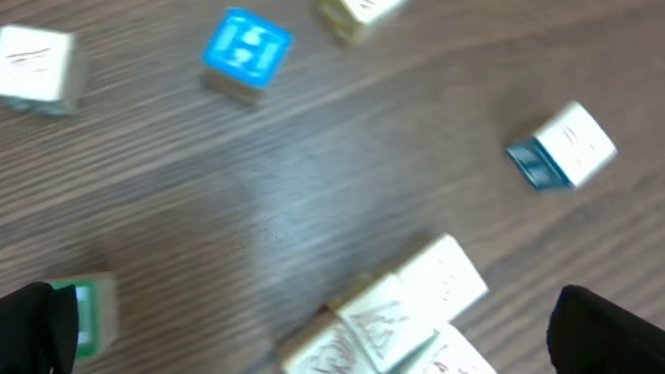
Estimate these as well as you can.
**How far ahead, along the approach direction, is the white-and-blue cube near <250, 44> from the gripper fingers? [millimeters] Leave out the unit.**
137

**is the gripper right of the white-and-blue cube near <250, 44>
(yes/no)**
yes

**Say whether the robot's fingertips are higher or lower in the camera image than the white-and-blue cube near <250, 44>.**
lower

